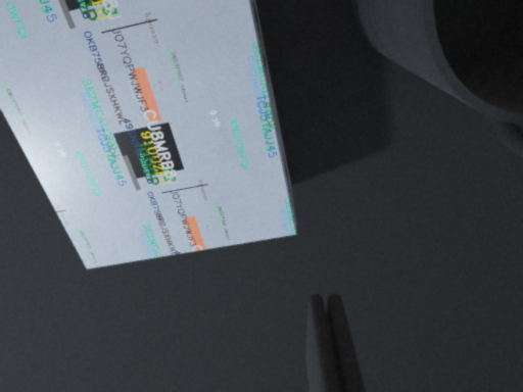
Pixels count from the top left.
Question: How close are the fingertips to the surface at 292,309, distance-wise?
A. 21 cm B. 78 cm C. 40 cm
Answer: A. 21 cm

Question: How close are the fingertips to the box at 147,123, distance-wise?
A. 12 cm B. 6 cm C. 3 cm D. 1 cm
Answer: A. 12 cm

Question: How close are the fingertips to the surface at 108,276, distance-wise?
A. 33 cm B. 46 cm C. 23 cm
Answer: C. 23 cm

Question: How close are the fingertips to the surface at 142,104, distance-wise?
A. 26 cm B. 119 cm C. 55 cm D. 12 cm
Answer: D. 12 cm

